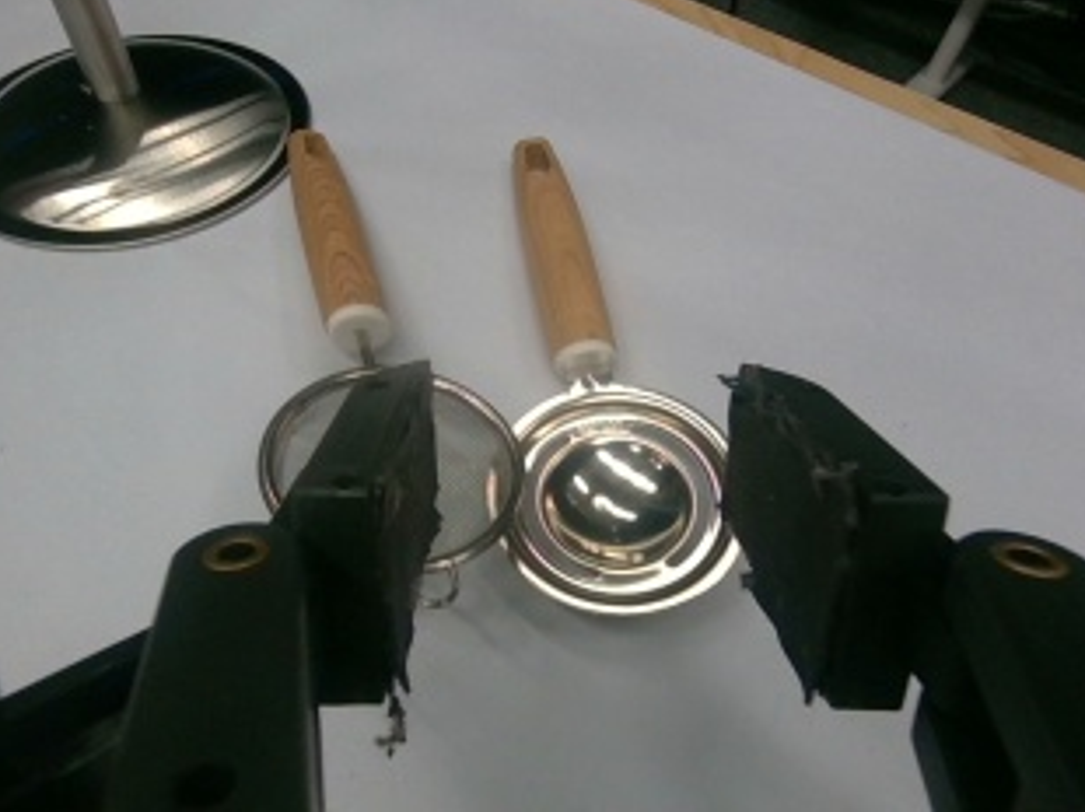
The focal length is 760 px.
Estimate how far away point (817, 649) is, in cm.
7.6
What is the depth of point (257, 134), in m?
0.317
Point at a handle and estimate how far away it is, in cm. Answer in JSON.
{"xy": [554, 243], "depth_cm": 26.6}
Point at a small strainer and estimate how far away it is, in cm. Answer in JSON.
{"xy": [477, 460], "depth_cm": 22.3}
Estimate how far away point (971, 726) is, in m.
0.063
